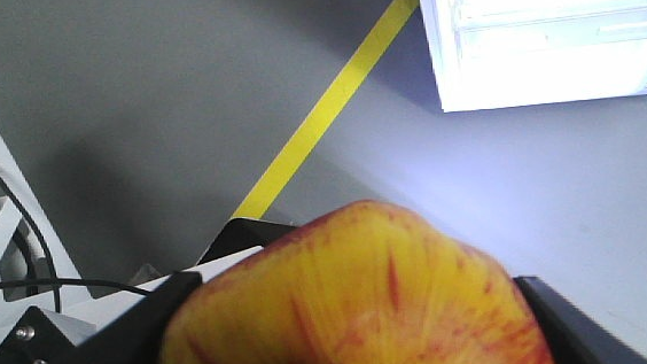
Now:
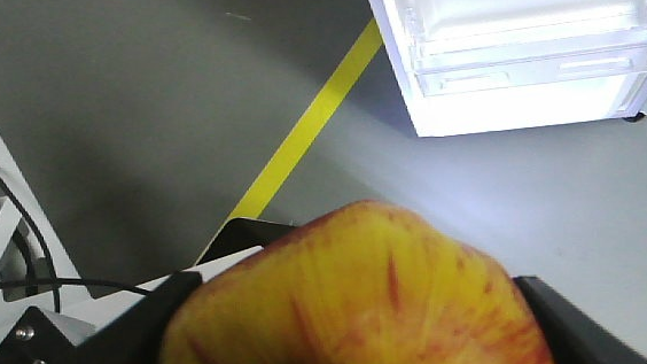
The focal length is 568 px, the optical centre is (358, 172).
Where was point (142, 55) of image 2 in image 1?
[165, 32]
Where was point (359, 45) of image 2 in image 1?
[382, 23]
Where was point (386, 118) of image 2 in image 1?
[410, 94]
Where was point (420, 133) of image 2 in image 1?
[446, 109]
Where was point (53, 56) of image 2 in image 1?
[75, 32]
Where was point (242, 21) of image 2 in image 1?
out of view
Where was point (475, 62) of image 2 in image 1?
[514, 25]
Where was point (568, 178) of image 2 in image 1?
[592, 155]
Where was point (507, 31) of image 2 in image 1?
out of view
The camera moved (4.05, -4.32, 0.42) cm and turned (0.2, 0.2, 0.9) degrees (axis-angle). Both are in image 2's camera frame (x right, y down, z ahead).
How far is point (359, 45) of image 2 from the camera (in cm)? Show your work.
Match in image 1: (382, 23)
Lens distortion: small
Corrected for the turn = (382, 23) rotated by (-0.2, -0.2, -0.9) degrees = (378, 25)
Disparity in y = 25 - 45 = -20 px
Pixels from centre = 25 - 172 = -147 px
Depth = (focal length * move down - pixels from centre * move ahead) / disparity = (568 * (-4.32) - (-147) * 0.42) / (-20) = (-2453.76 - (-61.74)) / (-20) = -2392.02 / (-20) = 119.6 cm
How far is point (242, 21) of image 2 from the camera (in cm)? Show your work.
Match in image 1: out of view, so can't triangulate
Estimated depth: about 129.4 cm
